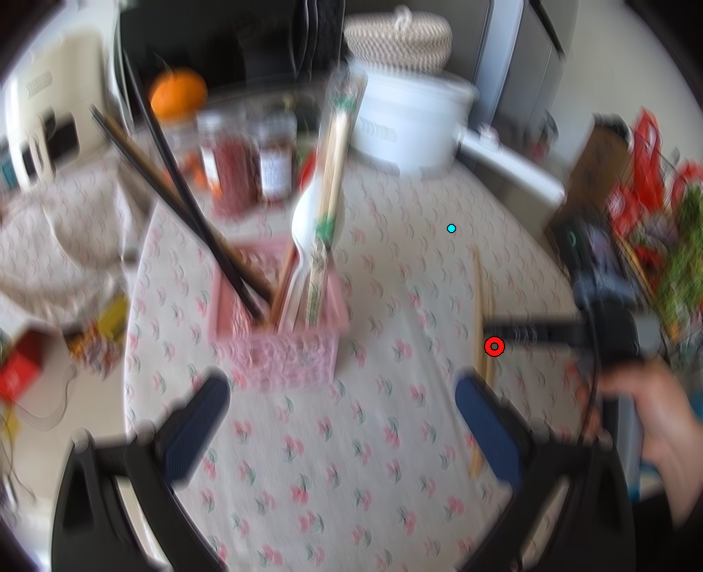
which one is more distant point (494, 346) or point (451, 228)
Point (451, 228).

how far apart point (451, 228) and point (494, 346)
Around 189 millimetres.

